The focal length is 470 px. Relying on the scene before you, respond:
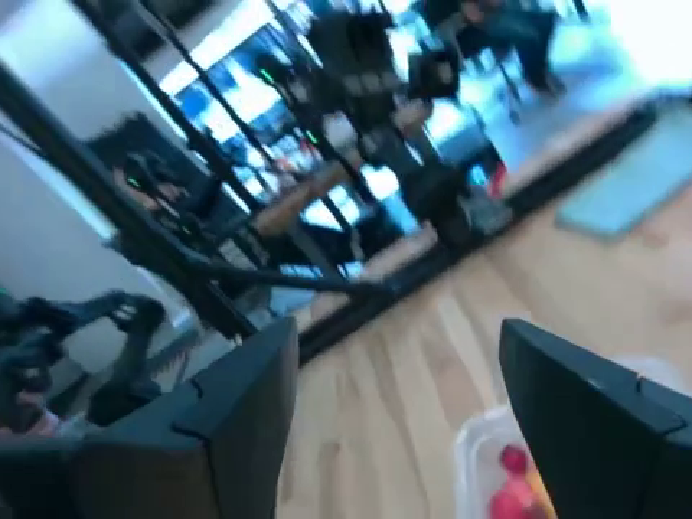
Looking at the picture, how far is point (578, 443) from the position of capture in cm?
7.5

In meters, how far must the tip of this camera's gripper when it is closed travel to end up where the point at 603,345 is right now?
0.398

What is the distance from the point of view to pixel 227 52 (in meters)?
3.200

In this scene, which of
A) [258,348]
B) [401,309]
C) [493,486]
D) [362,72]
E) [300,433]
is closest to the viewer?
[258,348]

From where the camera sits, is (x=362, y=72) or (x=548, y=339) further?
(x=362, y=72)

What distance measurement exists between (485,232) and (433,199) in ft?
0.330

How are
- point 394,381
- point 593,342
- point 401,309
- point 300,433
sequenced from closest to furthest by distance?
point 593,342
point 394,381
point 300,433
point 401,309

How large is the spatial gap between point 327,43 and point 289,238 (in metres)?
1.287

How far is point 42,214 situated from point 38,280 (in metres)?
0.505

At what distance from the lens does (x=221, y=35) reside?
10.576 feet

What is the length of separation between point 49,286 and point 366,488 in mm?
3739

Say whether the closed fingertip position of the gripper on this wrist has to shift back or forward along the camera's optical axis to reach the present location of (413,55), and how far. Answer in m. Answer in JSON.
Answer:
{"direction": "forward", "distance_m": 0.363}

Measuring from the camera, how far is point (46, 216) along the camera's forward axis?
3.360 meters

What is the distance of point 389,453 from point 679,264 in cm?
35.0

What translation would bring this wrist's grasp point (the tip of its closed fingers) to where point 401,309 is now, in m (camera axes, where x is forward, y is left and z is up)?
(0.589, -0.067, -0.055)

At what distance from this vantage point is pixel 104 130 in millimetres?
3391

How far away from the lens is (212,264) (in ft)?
2.270

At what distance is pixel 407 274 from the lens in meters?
0.722

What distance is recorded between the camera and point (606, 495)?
0.068 meters

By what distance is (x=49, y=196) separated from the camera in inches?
130.76

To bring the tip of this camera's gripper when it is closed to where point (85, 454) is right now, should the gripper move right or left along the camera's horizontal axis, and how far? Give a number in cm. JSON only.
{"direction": "left", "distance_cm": 3.5}

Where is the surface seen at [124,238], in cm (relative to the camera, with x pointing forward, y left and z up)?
(65.8, 30.3, 2.9)

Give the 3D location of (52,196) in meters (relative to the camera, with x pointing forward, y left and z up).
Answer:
(3.322, 2.022, 0.434)

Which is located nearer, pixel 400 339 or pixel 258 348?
pixel 258 348

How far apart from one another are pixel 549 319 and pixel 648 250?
126mm

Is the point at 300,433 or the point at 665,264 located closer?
the point at 665,264

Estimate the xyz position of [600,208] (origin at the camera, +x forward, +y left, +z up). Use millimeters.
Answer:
(573, -319, 64)
